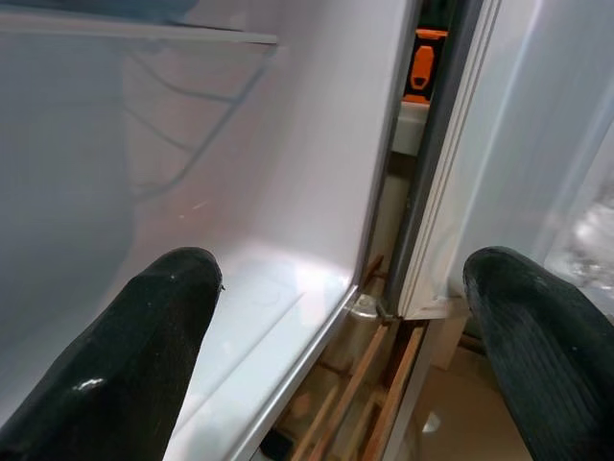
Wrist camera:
Identify whichever of the point at <344, 205> and the point at <456, 171> lies farther from the camera. Answer in a sentence.
The farther one is the point at <344, 205>.
Identify whichever of the point at <513, 289> and the point at <289, 141> lies farther from the camera. Answer in a sentence.
The farther one is the point at <289, 141>.
Identify whichever of the point at <384, 211> and the point at <463, 82> lies farther from the camera. Answer in a sentence.
The farther one is the point at <384, 211>.
Let me know the depth of the point at <401, 133>. Tell me briefly.
Maybe 265 mm.
Give the 3D distance separating the point at <513, 289> and the point at <384, 211>. Tell me briefly.
approx 227 mm
how far the point at <401, 133> from the point at <289, 141>
Tell me briefly.
Estimated: 85 mm.
